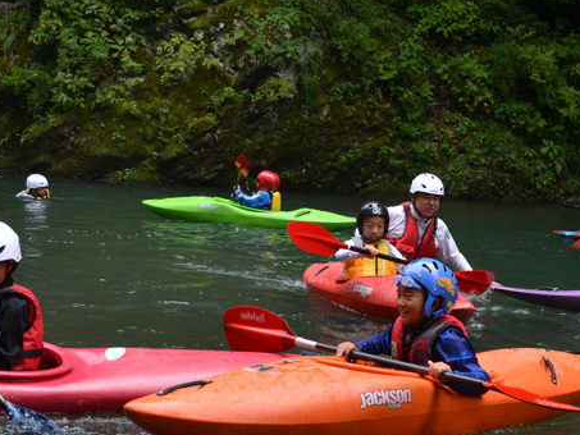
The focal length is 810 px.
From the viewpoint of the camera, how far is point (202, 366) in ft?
14.1

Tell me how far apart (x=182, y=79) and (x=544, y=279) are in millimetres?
9579

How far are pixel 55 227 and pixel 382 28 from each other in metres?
10.1

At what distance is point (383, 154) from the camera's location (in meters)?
16.5

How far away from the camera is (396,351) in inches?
166

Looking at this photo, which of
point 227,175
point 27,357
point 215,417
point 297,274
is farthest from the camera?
point 227,175

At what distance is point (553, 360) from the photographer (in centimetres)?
447

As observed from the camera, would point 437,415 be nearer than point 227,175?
Yes

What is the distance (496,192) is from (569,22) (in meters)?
5.25

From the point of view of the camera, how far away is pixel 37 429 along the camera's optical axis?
3.77 metres

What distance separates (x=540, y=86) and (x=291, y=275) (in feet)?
36.1

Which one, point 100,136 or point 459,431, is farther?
point 100,136

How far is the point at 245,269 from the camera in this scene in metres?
8.34

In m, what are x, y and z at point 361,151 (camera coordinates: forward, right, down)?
(16.39, 1.47, -1.34)

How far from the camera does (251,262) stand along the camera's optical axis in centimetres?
873

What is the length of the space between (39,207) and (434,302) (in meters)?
8.97

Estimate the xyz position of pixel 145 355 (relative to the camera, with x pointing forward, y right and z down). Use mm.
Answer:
(4455, -769, 741)

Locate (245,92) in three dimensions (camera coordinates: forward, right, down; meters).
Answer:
(15.73, -0.84, -2.40)

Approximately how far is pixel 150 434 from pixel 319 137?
1267 centimetres

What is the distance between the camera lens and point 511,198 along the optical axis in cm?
1657

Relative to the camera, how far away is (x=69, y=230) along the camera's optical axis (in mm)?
10110

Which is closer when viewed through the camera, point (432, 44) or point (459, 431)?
point (459, 431)

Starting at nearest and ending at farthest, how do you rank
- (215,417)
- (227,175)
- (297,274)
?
(215,417) < (297,274) < (227,175)
